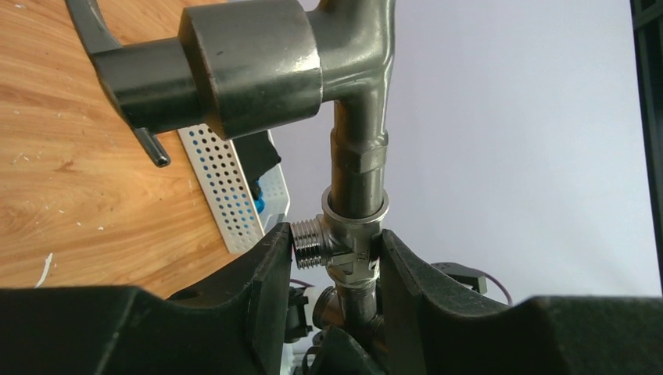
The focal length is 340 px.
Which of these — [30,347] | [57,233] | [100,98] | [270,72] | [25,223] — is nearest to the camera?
[30,347]

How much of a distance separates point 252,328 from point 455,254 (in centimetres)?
85.6

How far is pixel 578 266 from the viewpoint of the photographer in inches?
32.18

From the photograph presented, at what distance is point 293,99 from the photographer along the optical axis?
8.2 cm

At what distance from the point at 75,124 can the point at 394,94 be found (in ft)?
2.225

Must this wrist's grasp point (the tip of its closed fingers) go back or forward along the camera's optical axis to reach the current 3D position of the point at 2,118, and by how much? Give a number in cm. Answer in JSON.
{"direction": "forward", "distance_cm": 12.8}

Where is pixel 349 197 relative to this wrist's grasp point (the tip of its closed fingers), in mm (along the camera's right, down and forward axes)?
(5, -16, -37)

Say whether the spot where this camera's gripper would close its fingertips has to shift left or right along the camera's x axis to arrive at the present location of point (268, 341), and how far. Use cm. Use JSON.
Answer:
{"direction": "left", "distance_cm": 1.8}

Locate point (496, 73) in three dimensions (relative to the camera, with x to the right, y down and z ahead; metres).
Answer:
(0.384, -0.286, 0.812)

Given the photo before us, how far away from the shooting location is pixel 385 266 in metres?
0.113

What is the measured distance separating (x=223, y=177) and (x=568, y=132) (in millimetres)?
787

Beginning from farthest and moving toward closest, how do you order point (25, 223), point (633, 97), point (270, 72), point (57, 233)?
point (633, 97) > point (57, 233) > point (25, 223) > point (270, 72)

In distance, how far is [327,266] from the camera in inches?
5.23

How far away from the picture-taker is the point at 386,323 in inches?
4.37

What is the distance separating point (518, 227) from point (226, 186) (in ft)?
2.285

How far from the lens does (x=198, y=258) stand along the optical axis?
533mm

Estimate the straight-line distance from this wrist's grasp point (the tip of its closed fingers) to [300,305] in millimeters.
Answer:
424

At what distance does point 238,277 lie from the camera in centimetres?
8.6

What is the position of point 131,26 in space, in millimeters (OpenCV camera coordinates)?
(-278, -222, 451)

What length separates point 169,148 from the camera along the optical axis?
1.637 feet

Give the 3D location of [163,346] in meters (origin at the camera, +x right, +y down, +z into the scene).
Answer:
(-0.022, 0.020, 0.043)

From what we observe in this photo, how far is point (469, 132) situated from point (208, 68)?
0.843 meters

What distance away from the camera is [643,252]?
2.605ft

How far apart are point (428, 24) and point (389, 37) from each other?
85.5 cm

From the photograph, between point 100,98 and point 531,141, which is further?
point 531,141

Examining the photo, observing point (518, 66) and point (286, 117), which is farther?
point (518, 66)

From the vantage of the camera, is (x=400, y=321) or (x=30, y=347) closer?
(x=30, y=347)
